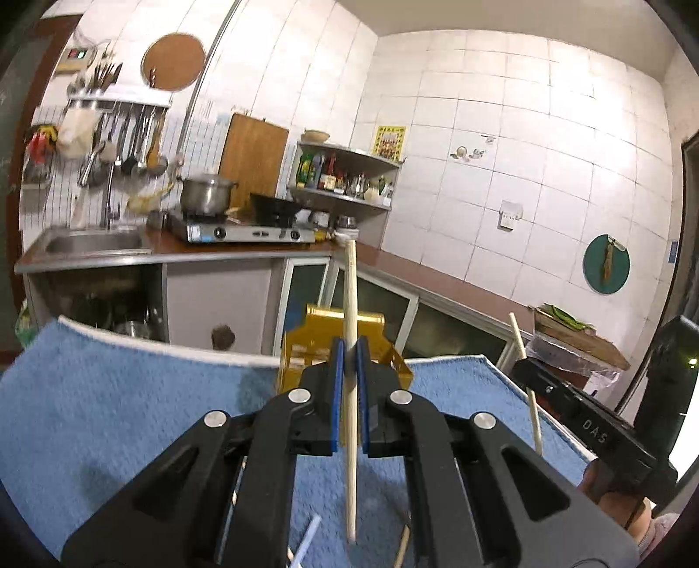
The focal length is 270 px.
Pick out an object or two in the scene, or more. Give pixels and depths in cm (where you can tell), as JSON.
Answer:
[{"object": "yellow perforated utensil holder", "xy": [315, 345], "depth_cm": 33.4}, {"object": "sink", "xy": [92, 243]}, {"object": "gas stove", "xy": [245, 232], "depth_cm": 108.4}, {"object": "steel pot", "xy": [205, 195], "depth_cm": 98.7}, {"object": "blue towel", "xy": [131, 402]}, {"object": "pale wooden chopstick", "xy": [351, 306], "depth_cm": 12.7}]

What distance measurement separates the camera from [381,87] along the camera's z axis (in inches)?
70.74

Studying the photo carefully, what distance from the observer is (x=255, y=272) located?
119.2 centimetres

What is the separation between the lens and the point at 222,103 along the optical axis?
3.778 ft

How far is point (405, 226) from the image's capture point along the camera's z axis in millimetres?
1812

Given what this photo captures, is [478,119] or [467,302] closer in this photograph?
[467,302]

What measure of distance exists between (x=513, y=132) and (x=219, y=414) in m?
1.870

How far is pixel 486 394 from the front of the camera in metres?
0.484

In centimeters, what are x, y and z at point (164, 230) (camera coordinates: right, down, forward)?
(-88.1, -22.7, 105.2)

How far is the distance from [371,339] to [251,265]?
945 millimetres

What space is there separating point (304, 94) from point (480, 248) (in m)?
1.552

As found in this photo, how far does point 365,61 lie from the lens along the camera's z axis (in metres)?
1.766

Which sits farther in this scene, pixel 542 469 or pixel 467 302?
pixel 467 302

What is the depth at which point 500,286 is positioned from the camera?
1456 millimetres

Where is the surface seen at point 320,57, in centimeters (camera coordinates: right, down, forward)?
(-20.7, -160.1, 146.3)

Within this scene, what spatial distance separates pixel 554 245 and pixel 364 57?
2.078 meters

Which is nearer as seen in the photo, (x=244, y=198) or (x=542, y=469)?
(x=542, y=469)

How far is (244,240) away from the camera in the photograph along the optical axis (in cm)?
108.8
